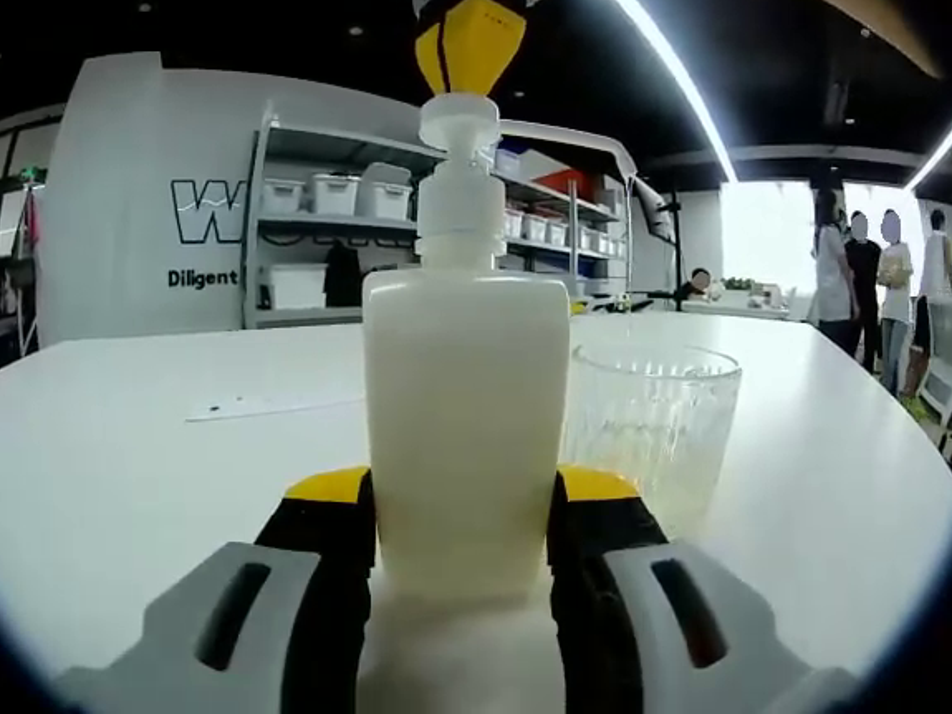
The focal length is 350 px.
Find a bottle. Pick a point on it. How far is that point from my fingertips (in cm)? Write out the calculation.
Where the fingertips would meet: at (450, 455), depth ≈ 12.4 cm
Bottle: at (467, 340), depth ≈ 8.5 cm
Ahead = object depth − fingertip depth = 8.5 − 12.4 = -3.9 cm
Right of the fingertips ≈ 0.5 cm
Down from the fingertips ≈ -4.5 cm
Distance = √(ahead² + right² + down²) = √((-3.9)² + 0.5² + (-4.5)²) = 6.0 cm
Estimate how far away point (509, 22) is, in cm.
9.6
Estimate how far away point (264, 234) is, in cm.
214.1
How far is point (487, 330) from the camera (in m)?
0.086
